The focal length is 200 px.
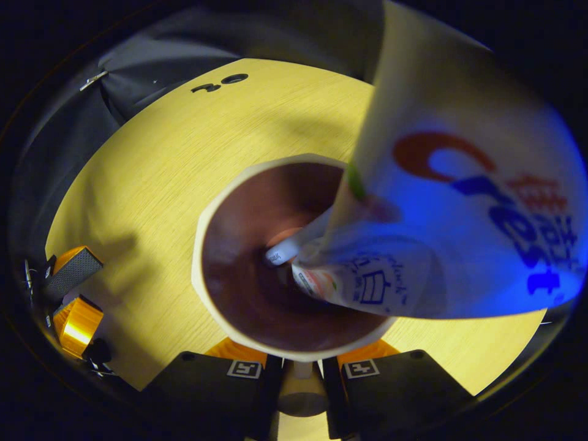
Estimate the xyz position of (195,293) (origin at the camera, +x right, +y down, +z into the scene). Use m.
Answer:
(-0.091, 0.074, 0.153)

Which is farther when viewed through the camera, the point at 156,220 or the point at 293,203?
the point at 156,220

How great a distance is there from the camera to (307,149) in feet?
0.657

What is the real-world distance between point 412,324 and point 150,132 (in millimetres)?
467

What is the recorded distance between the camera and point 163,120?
24.6cm

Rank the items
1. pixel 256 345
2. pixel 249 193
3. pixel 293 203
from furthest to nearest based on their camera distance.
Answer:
pixel 293 203 → pixel 249 193 → pixel 256 345

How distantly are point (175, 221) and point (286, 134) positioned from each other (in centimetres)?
16.3

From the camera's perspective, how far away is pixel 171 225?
0.581ft

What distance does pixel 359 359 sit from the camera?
0.060 m

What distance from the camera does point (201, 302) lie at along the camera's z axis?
0.150 m

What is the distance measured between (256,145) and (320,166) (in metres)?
0.152

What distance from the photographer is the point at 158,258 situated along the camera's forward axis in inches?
6.52

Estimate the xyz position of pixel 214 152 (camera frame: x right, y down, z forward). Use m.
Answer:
(-0.093, -0.090, 0.205)

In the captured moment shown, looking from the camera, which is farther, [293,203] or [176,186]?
[176,186]

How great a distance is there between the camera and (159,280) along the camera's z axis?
0.158m

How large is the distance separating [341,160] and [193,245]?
17.7 centimetres

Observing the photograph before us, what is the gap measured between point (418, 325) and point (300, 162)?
0.185 metres

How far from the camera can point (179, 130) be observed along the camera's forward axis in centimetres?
22.9

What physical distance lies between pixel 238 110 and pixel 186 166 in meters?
0.118

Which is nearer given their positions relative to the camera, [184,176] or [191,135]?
[184,176]

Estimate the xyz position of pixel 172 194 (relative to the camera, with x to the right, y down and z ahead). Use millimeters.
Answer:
(-137, -34, 190)

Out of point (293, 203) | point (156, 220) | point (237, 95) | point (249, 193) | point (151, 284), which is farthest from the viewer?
point (237, 95)

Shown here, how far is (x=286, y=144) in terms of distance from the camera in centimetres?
20.3
